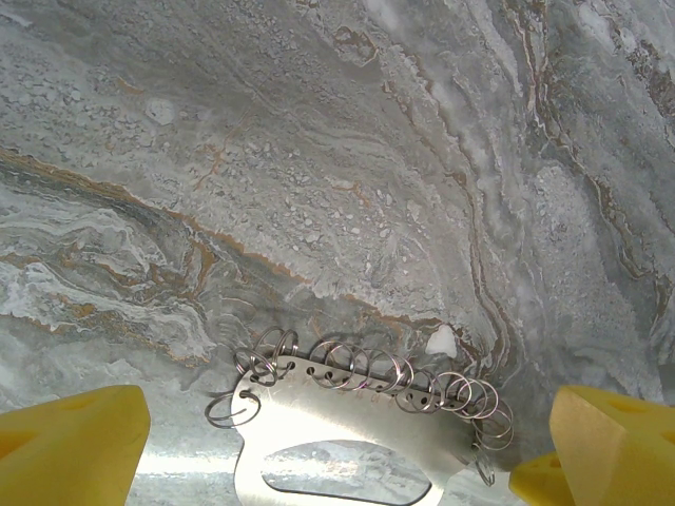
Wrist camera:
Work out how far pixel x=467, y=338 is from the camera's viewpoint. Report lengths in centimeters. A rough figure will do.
24
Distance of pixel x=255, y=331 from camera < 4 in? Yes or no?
No
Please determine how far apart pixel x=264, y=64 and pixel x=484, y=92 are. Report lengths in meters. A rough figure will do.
0.12
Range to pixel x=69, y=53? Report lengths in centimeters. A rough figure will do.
15
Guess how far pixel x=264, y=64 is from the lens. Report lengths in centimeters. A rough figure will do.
18
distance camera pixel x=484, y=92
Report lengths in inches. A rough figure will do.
9
